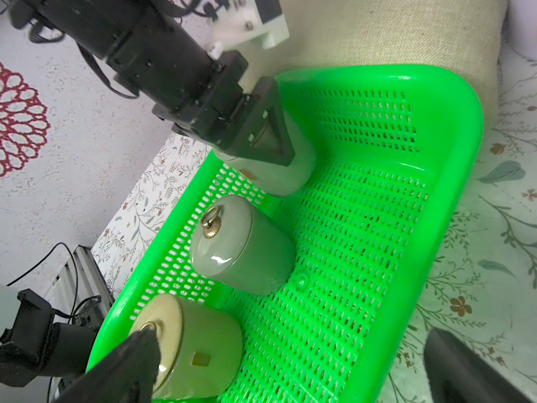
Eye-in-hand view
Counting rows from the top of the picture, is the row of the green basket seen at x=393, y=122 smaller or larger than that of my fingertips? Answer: smaller
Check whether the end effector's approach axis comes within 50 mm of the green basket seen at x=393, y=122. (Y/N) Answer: N
